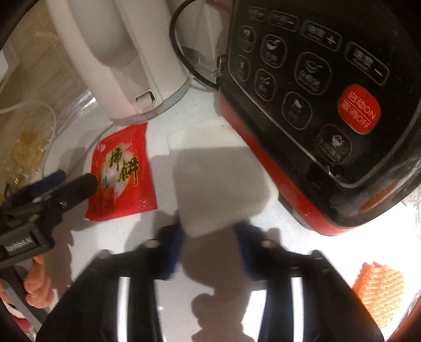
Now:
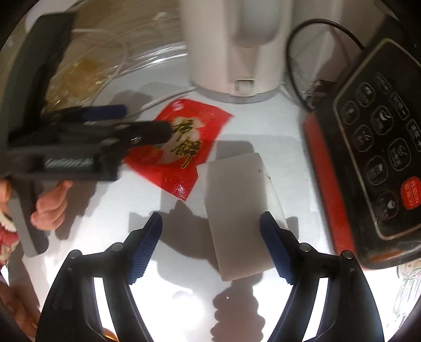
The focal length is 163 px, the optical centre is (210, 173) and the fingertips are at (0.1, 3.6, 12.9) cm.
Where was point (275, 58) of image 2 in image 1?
[164, 59]
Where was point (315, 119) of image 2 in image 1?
[221, 94]
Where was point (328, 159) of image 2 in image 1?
[246, 128]
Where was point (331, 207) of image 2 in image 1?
[273, 175]
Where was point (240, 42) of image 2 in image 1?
[117, 63]
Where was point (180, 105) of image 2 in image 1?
[102, 145]
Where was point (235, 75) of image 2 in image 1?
[132, 94]
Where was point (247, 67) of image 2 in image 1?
[138, 82]
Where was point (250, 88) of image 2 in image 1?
[151, 99]
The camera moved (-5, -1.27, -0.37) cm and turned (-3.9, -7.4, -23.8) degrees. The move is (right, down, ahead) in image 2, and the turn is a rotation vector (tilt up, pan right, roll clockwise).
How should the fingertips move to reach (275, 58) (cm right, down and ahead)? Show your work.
Same point in image 1: (164, 59)
Lens distortion: too large to triangulate
Estimated depth ~ 13.4 cm
Right of the camera ~ 7.1 cm
Down from the camera ~ -12.6 cm
From the fingertips = (right, down, depth) - fingertips = (7.1, -12.6, 13.4) - (0.1, 3.6, 12.9) = (7.0, -16.2, 0.5) cm
Would the fingertips close on that exact spot? no
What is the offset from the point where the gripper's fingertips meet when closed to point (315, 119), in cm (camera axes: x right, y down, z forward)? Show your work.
Same point in image 1: (221, 94)
Lens distortion: too large to triangulate
Estimated depth ~ 13.6 cm
Right of the camera ~ 10.9 cm
Down from the camera ~ -5.6 cm
From the fingertips = (right, down, depth) - fingertips = (10.9, -5.6, 13.6) - (0.1, 3.6, 12.9) = (10.8, -9.2, 0.7) cm
Would the fingertips close on that exact spot? no
